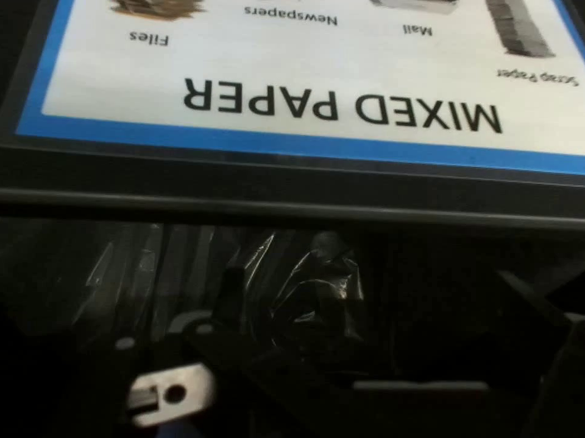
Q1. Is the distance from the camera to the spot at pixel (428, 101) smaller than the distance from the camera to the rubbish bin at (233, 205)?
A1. No.

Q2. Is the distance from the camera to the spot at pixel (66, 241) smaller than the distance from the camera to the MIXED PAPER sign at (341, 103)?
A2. No.

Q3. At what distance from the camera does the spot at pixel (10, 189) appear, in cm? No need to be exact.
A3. 16 centimeters.

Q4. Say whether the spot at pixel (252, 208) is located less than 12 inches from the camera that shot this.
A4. Yes.

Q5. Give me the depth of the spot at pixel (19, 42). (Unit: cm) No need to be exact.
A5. 18 centimeters.

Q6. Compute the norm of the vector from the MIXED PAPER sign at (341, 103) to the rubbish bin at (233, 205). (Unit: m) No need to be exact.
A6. 0.07 meters.

